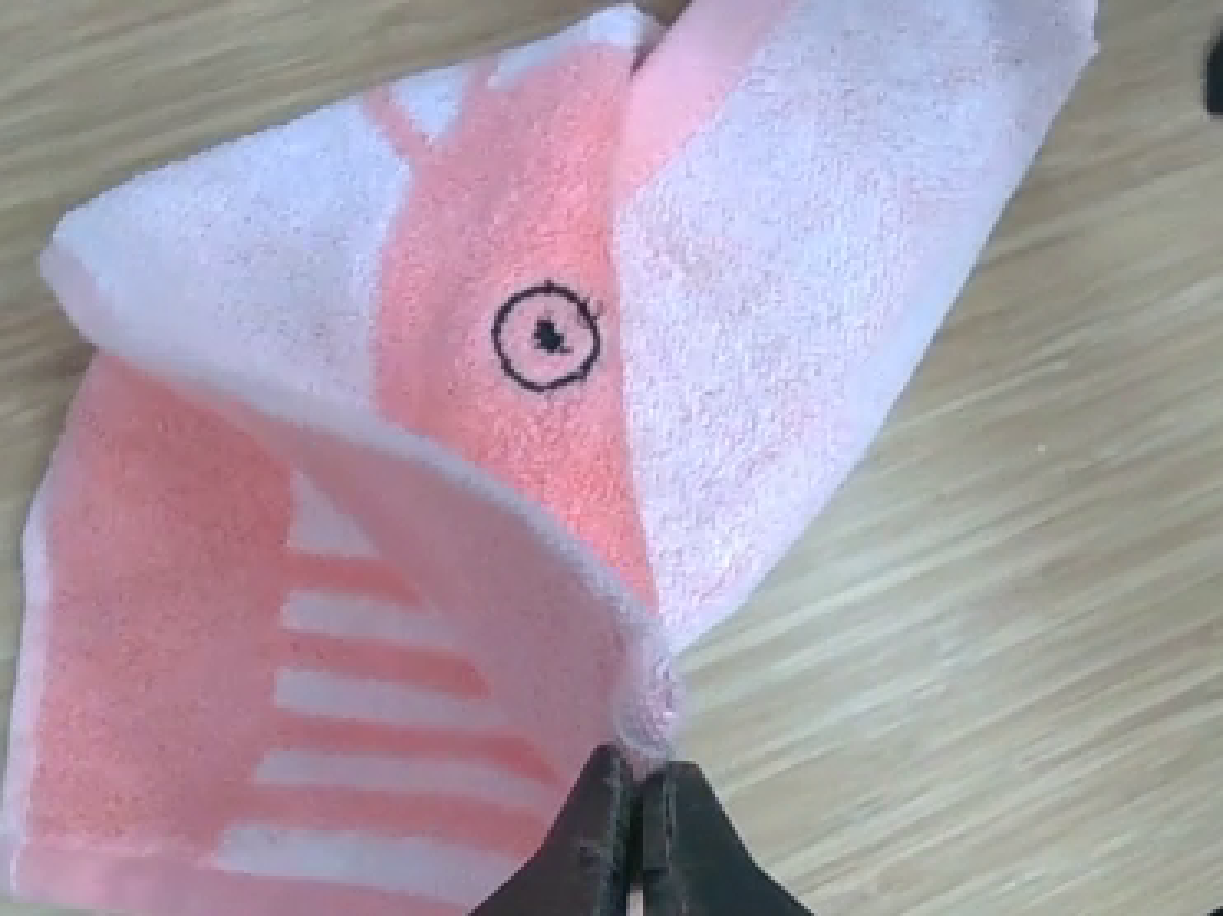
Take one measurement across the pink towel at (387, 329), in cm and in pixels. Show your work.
Actual span ~ 15.3 cm
Endpoints: (148, 174), (762, 573)
Apparent span = sqrt((762 - 148)**2 + (573 - 174)**2) = 732 px
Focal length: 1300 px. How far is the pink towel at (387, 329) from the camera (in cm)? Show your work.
Distance from the camera = focal length * actual span / apparent span = 1300 * 15.3 / 732 = 27.2 cm
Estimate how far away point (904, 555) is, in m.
0.331
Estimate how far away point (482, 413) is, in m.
0.247
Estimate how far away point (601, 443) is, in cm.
25.1
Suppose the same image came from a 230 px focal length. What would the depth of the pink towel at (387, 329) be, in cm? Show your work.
Distance from the camera = focal length * actual span / apparent span = 230 * 15.3 / 732 = 4.8 cm
